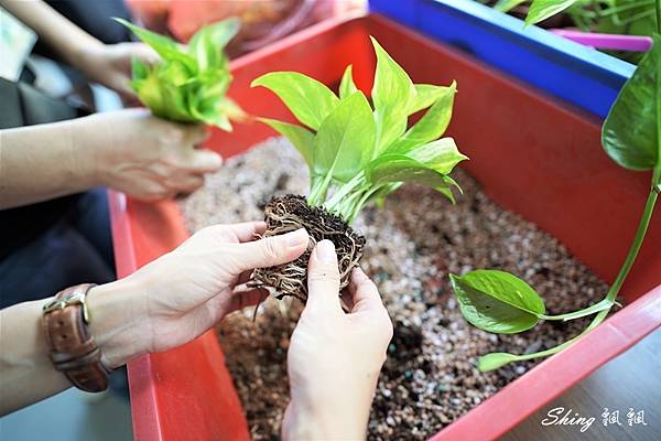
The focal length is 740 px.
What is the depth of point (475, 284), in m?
0.533
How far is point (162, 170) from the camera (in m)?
0.722
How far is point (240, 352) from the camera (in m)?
0.698
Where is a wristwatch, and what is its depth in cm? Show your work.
Pixel: (74, 340)
Edges: (61, 291), (89, 391)
Apparent span = √((89 − 61)² + (391 − 291)²) = 104 px
Real span ≈ 7.0 cm
Depth = focal length × real span ÷ apparent span = 740 × 7.0 ÷ 104 = 49.8 cm
